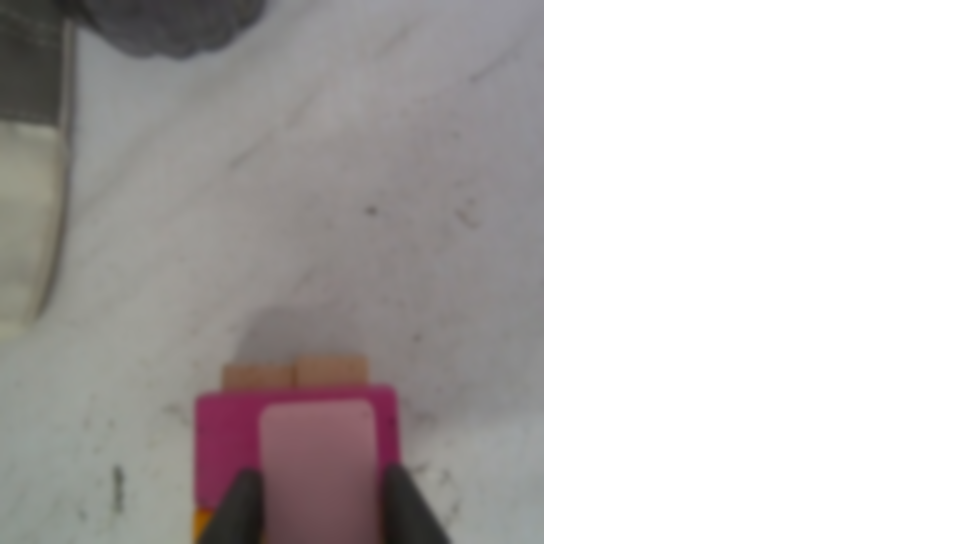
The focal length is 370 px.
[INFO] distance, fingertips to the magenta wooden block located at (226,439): 0.03 meters
